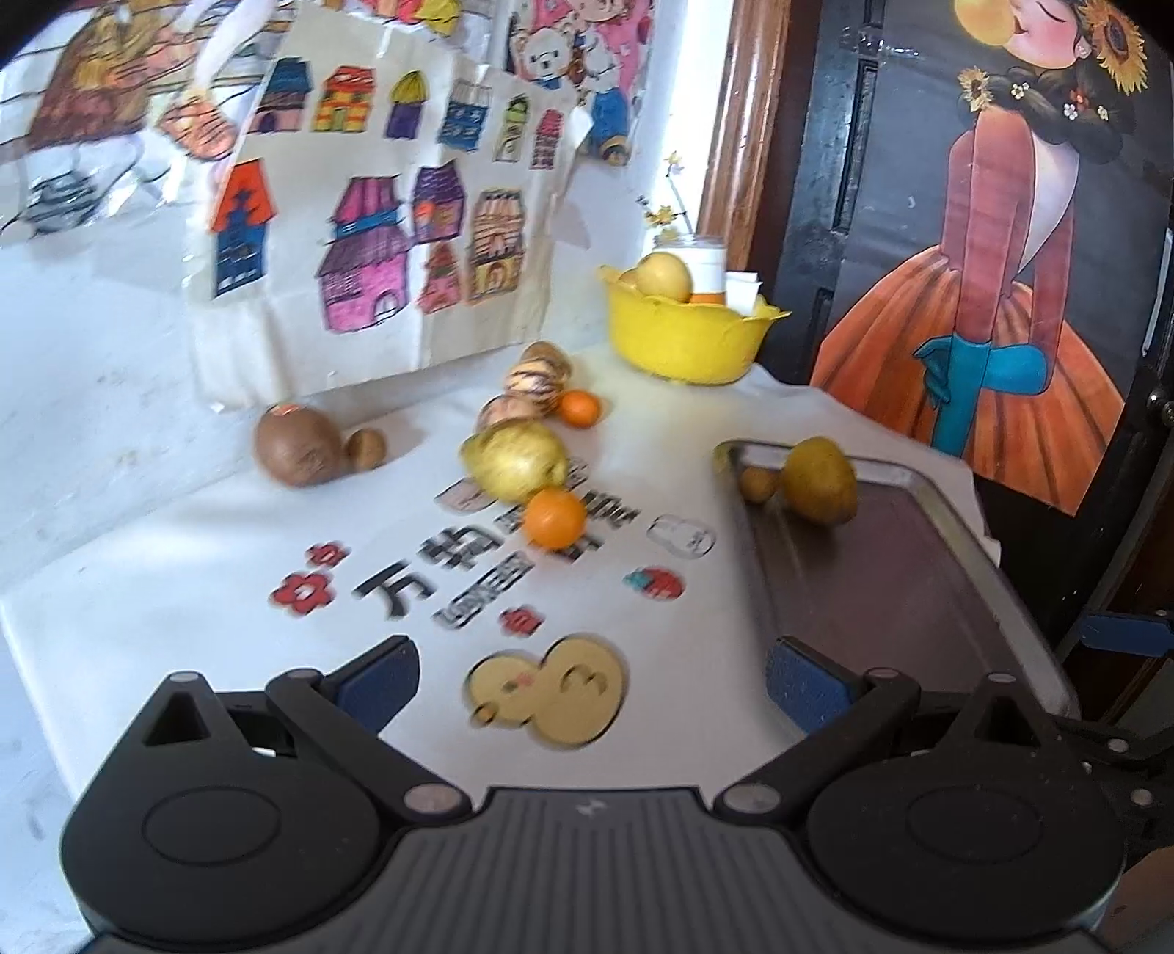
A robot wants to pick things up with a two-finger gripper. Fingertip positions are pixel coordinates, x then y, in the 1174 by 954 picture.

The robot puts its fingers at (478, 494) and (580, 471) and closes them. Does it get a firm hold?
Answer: Yes

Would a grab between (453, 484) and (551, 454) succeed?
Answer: Yes

